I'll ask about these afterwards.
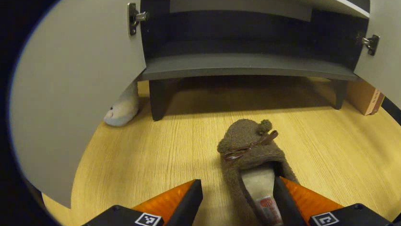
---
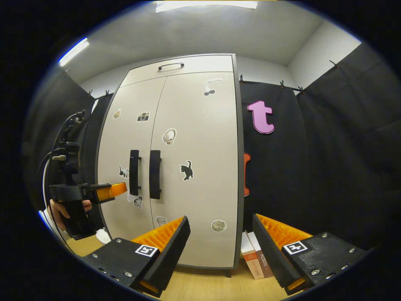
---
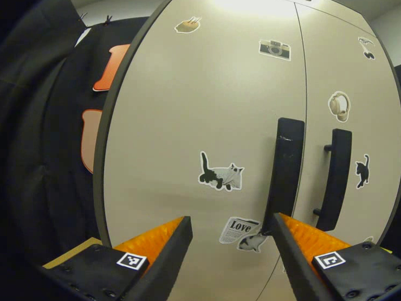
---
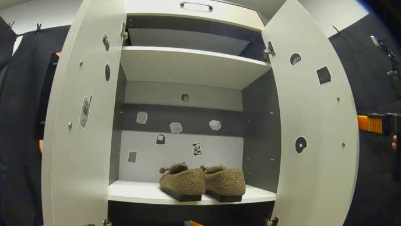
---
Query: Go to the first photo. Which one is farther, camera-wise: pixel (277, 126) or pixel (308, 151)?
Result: pixel (277, 126)
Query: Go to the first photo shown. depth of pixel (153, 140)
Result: 30 cm
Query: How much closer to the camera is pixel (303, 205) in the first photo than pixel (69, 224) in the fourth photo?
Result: 9 cm
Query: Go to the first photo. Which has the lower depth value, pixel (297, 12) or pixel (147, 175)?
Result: pixel (147, 175)
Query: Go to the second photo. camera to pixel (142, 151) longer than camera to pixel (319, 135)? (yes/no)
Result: no
